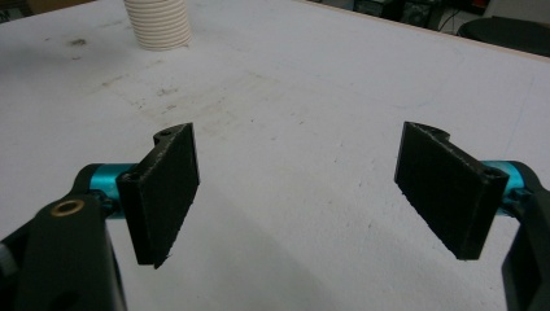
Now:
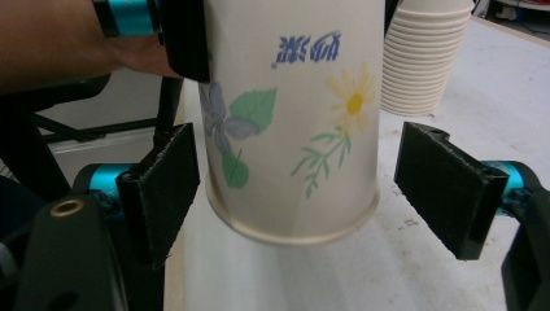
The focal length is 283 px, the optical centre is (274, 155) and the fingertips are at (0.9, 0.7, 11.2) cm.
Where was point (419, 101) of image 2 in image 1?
[173, 35]
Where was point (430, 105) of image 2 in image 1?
[183, 37]
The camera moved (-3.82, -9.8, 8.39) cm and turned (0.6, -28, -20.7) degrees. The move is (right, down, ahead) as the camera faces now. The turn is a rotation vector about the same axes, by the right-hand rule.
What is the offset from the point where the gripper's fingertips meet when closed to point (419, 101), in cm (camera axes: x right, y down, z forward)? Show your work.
Same point in image 1: (173, 35)
Lens distortion: small
With the camera's turn undone = (173, 35) rotated by (-0.6, 28, 20.7) degrees = (360, 38)
Shift in y = 38 - 101 = -63 px
Pixels from centre = 38 - 155 = -117 px
Depth = (focal length * move down - pixels from centre * move ahead) / shift = (283 * (-9.8) - (-117) * 8.39) / (-63) = (-2773.4 - (-981.63)) / (-63) = -1791.77 / (-63) = 28.4 cm
Right of the camera = (x - centre x) * depth / focal length = (419 - 274) * 28.4 / 283 = 14.6 cm
Down from the camera = (y - centre y) * depth / focal length = (101 - 155) * 28.4 / 283 = -5.4 cm
Offset = (right, down, depth) - fingertips = (14.6, -5.4, 28.4) - (0.9, 0.7, 11.2) = (13.7, -6.1, 17.2) cm
If I closed now, would that point be between the fingertips? no
